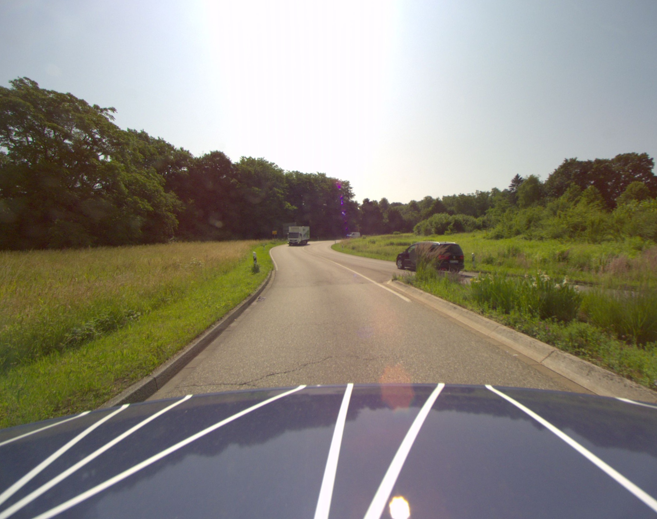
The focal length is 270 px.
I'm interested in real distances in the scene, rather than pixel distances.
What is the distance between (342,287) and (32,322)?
7.55m

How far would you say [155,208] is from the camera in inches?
1865

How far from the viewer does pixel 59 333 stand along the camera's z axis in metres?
4.21

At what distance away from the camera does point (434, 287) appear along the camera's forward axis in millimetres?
7843

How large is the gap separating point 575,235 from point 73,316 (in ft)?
98.7

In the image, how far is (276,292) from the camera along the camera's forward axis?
31.6ft

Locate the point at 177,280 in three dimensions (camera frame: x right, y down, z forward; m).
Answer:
(-4.53, 0.63, 8.65)

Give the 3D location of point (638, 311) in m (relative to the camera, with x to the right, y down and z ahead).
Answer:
(4.30, 0.72, 3.38)

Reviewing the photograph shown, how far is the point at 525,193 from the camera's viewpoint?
243ft

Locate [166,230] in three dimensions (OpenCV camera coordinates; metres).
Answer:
(-26.97, -5.02, 47.81)

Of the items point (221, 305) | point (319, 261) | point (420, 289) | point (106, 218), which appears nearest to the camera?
point (221, 305)

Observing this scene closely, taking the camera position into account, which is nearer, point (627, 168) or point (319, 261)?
point (319, 261)

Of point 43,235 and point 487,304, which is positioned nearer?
point 487,304

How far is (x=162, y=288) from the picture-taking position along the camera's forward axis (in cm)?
780

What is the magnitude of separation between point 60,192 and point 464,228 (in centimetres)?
5470

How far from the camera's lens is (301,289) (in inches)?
399

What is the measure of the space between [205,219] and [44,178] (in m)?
32.0

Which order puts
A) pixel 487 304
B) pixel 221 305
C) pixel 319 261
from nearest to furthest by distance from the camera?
pixel 487 304
pixel 221 305
pixel 319 261

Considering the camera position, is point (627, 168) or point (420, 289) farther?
point (627, 168)

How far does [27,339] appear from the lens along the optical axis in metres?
4.04

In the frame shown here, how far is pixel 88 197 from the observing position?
3354 cm

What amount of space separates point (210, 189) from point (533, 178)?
86830 mm

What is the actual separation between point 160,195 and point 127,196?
26.1 feet
